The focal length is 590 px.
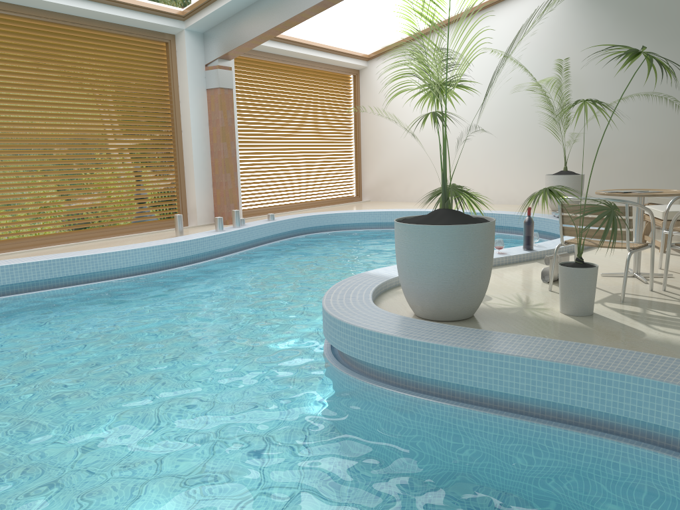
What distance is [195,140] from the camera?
9394 mm

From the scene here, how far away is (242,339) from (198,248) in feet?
11.4

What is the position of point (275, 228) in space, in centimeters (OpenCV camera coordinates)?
(-103, -42, 936)

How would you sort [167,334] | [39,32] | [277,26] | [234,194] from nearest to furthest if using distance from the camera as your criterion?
1. [167,334]
2. [39,32]
3. [277,26]
4. [234,194]

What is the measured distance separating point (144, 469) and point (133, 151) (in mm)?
7303

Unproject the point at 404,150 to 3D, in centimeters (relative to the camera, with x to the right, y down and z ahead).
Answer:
(145, -234, 1318)

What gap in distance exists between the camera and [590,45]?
35.2ft

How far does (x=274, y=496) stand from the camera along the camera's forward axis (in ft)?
7.73

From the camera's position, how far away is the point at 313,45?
37.8 ft

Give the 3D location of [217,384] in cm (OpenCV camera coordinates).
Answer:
(-74, 78, 354)

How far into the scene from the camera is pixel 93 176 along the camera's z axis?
8525mm

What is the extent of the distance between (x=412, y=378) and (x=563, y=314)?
4.05 feet

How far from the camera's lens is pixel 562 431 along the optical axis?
283 centimetres

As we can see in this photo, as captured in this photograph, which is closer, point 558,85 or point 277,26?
point 277,26

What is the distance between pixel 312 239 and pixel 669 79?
673cm

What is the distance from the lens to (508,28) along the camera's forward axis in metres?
11.5

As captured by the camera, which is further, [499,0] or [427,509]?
[499,0]

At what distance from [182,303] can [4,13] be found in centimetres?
450

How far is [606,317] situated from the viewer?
12.5 feet

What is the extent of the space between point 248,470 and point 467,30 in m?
11.3

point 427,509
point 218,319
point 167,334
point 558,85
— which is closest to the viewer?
point 427,509

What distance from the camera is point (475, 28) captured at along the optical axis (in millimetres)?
11872
